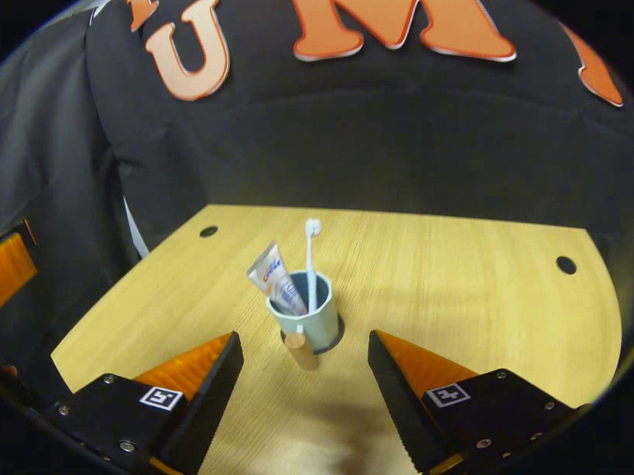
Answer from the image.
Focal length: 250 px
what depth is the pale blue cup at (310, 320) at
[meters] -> approximately 0.243 meters
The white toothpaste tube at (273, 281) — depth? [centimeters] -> approximately 23.4 centimeters
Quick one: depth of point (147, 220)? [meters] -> approximately 0.721 meters
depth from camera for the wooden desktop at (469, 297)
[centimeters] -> approximately 31.2 centimeters
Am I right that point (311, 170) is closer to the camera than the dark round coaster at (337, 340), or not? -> nope
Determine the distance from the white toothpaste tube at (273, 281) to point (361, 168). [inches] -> approximately 12.8 inches
